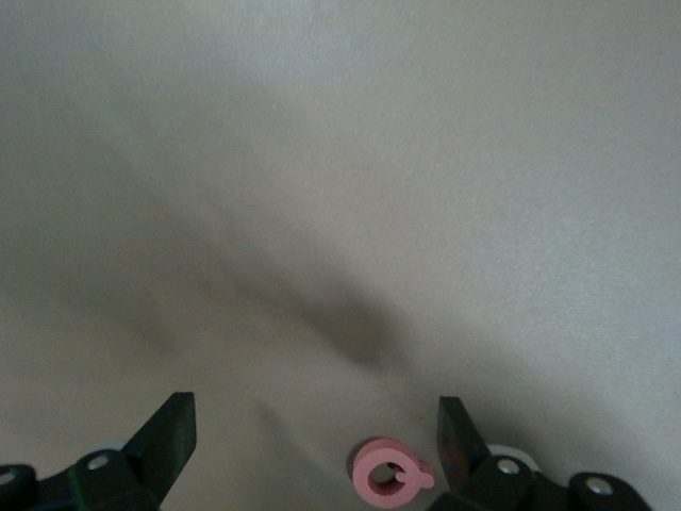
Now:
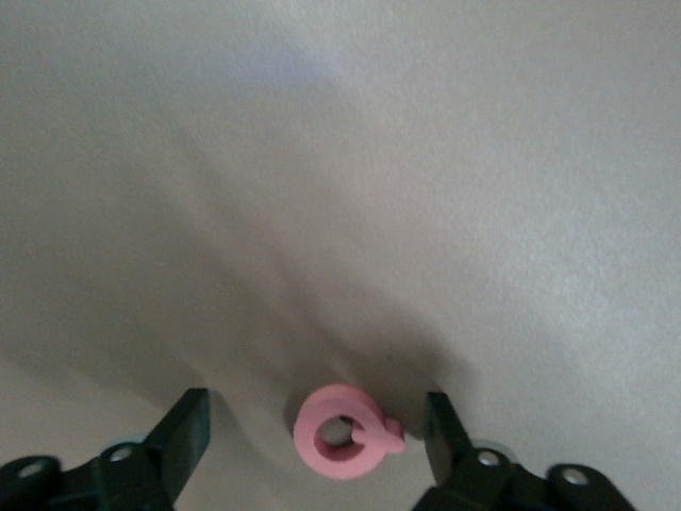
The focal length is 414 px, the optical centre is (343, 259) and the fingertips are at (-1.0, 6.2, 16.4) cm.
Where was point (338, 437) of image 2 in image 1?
[384, 477]
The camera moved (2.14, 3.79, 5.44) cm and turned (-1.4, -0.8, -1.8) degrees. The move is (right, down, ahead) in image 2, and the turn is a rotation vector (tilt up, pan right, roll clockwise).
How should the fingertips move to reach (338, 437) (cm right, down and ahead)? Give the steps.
In image 1: (384, 477)
Lens distortion: small
Corrected for the turn = (384, 477) rotated by (1.4, 0.8, 1.8) degrees = (383, 466)
Parallax in x = 383 - 338 = 45 px
Pixels from centre = 383 - 343 = 40 px
Depth = (focal length * move right - pixels from centre * move ahead) / parallax = (414 * 2.14 - 40 * 5.44) / 45 = (885.96 - 217.6) / 45 = 668.36 / 45 = 14.9 cm
Right of the camera = (x - centre x) * depth / focal length = (338 - 343) * 14.9 / 414 = -0.2 cm
Down from the camera = (y - centre y) * depth / focal length = (437 - 259) * 14.9 / 414 = 6.4 cm
Offset = (right, down, depth) - fingertips = (-0.2, 6.4, 14.9) - (-1.0, 6.2, 16.4) = (0.8, 0.2, -1.5) cm
Would closing now pinch that exact spot? yes
